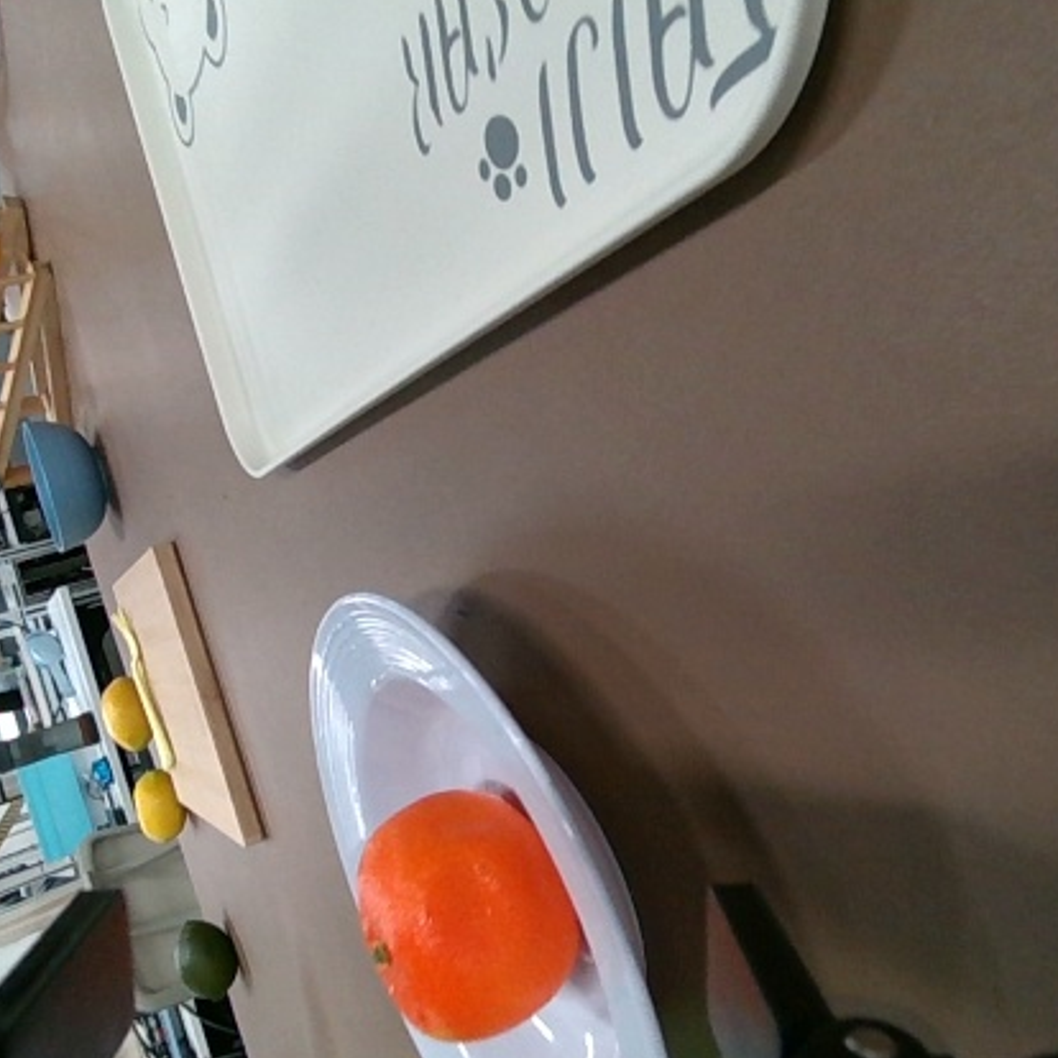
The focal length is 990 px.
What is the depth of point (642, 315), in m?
0.21
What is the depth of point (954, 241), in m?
0.15
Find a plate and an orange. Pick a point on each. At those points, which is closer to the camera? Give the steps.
Plate: pixel (410, 727), depth ≈ 35.3 cm
Orange: pixel (471, 931), depth ≈ 28.4 cm
Compare the depths: 28.4 < 35.3
Closer: orange
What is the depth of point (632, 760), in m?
0.27
